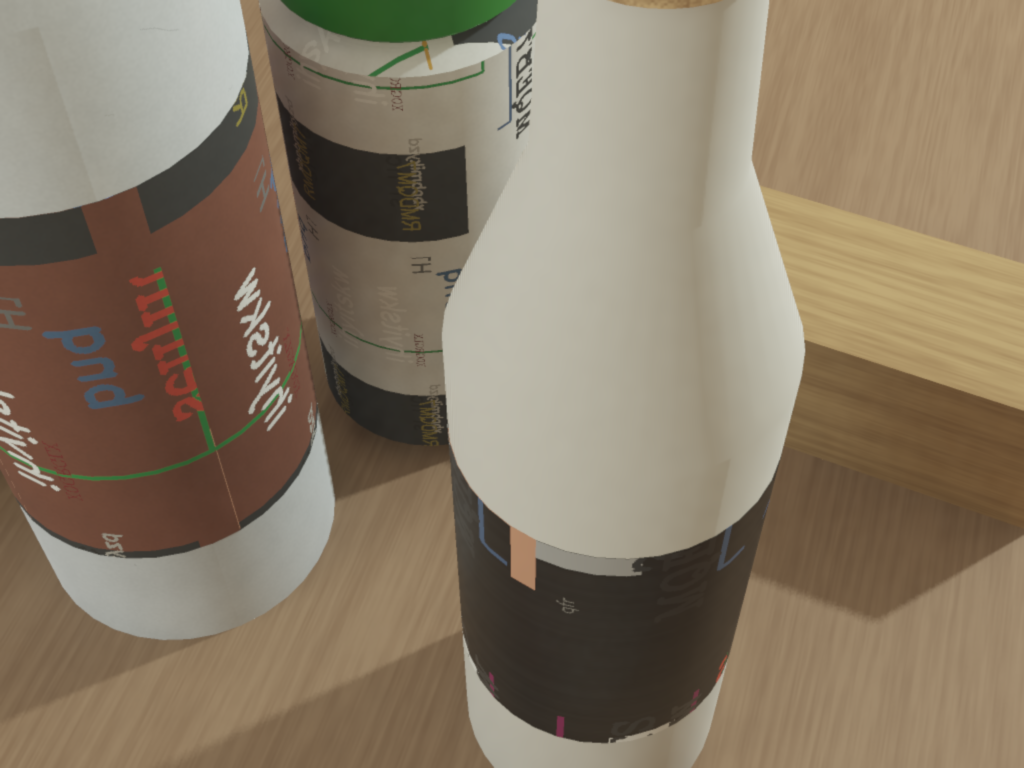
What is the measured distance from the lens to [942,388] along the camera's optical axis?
34.1cm

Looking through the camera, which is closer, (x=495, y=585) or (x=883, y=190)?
(x=495, y=585)

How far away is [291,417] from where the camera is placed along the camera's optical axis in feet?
1.036

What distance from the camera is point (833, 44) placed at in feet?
1.608

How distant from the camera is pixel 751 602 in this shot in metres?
0.354

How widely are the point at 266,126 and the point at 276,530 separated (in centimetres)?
18.2

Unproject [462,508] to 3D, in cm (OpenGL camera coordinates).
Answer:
(-0.9, -2.3, -25.1)

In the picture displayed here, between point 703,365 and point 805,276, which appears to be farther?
point 805,276

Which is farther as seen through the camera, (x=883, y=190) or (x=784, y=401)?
(x=883, y=190)

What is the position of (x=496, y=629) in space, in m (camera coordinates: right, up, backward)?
(-0.003, -0.048, -0.269)

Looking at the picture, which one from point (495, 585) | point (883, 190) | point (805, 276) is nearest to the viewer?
point (495, 585)

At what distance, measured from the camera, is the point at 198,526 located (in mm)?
312

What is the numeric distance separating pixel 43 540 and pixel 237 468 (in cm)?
6.0

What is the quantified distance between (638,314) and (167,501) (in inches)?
5.69

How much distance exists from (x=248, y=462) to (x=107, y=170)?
0.310ft

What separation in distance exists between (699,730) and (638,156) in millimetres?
172

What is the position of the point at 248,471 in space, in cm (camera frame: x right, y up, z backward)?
(-5.9, -2.0, -30.9)

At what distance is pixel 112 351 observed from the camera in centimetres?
26.0

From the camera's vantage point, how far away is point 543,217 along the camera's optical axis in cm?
19.5

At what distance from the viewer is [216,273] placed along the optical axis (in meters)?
0.263

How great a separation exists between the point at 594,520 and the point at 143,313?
0.095 meters

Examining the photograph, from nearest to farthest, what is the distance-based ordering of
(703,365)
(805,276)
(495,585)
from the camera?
(703,365) → (495,585) → (805,276)

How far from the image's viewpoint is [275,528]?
1.090 feet
